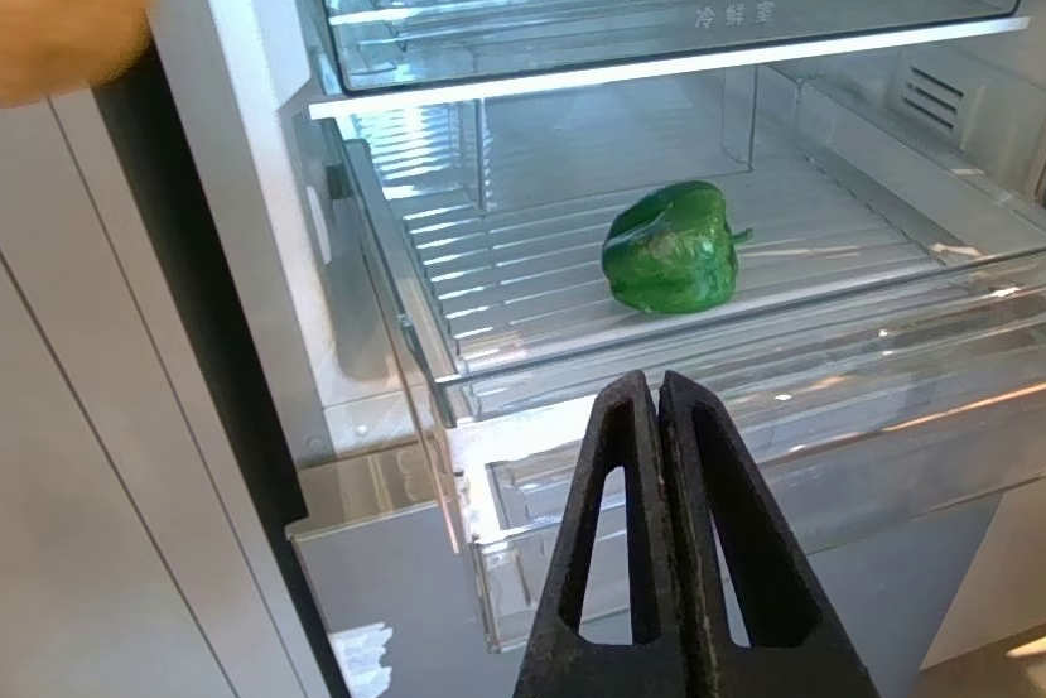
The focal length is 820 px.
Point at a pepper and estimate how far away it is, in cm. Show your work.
Location: (670, 242)
Endpoints: (611, 227), (736, 264)
Size in pixels = √((736 - 611)² + (264 - 227)²) = 130 px
Actual size ≈ 8.3 cm
Distance = focal length · actual size / size in pixels = 820 · 8.3 / 130 = 52.4 cm
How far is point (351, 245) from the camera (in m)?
0.48
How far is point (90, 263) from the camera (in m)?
0.44
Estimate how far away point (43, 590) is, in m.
0.56
